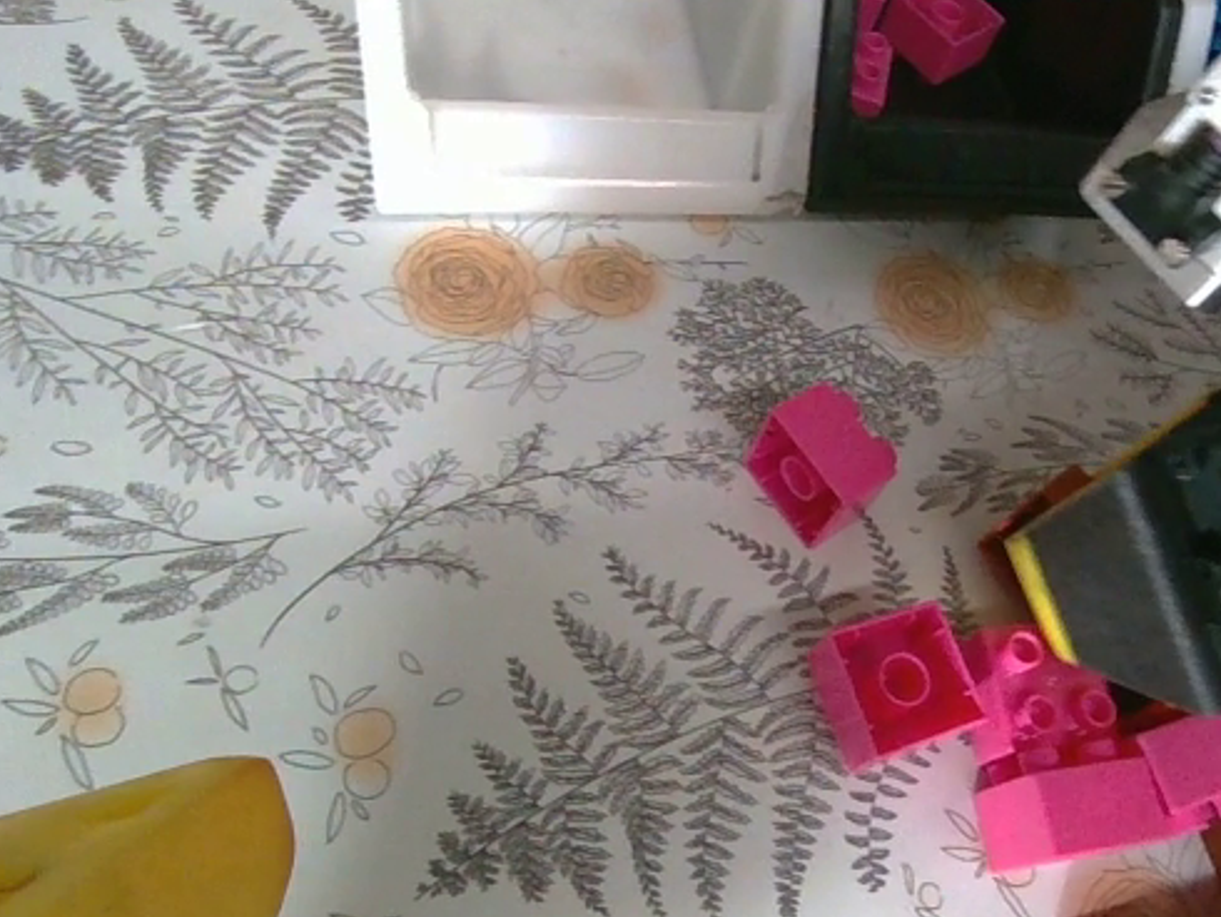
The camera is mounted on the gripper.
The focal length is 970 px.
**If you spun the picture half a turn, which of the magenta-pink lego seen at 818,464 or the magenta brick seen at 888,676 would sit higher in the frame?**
the magenta brick

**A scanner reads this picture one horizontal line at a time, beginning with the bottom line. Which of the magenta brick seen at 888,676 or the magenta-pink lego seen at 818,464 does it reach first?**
the magenta brick

